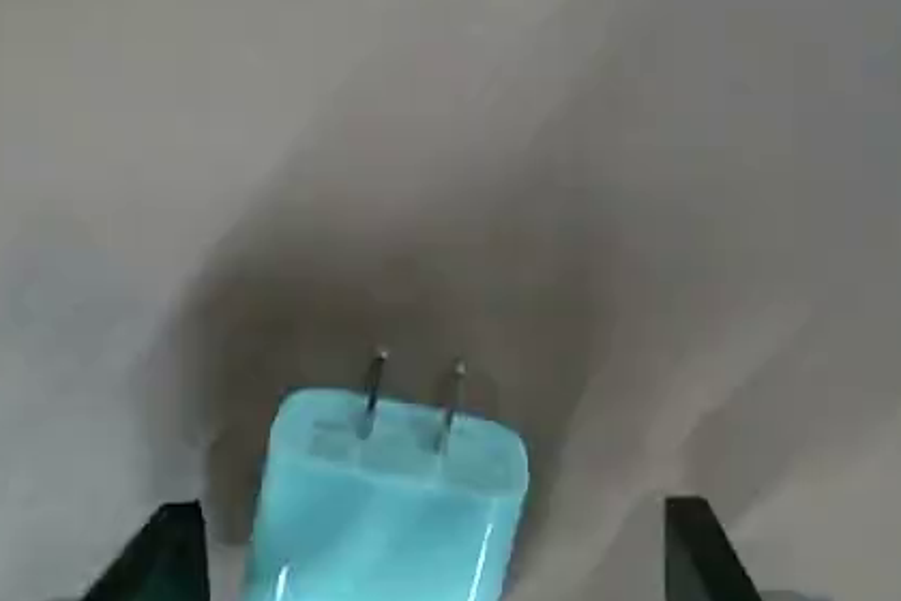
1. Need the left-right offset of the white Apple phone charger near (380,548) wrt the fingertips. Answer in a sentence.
To line the gripper up with the white Apple phone charger near (380,548), it needs to move 8 mm left.
